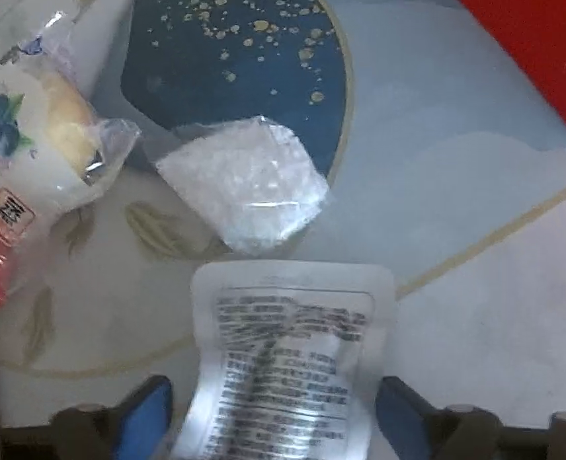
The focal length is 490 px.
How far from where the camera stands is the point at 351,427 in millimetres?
135

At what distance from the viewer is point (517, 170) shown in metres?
0.173

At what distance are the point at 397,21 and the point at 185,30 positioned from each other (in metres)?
0.098

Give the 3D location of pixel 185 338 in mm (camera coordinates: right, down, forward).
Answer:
(-36, 39, 175)

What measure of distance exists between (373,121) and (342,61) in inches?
1.26

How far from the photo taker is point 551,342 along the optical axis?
15.3cm

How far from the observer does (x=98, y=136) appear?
16.9 centimetres

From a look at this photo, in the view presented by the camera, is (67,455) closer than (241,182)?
Yes

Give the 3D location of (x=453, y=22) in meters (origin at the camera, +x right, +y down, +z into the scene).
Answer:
(0.076, -0.094, 0.197)

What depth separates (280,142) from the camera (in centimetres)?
16.7

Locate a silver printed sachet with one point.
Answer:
(287,383)

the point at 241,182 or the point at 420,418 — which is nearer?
the point at 420,418

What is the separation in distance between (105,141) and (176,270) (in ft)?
0.183

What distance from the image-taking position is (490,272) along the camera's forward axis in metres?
0.164

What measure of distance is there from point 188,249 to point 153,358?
43 mm

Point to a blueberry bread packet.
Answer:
[36,137]

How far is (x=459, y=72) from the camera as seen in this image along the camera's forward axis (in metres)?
0.189

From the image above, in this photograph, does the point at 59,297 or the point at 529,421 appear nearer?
the point at 529,421

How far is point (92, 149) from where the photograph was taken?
16.7 cm
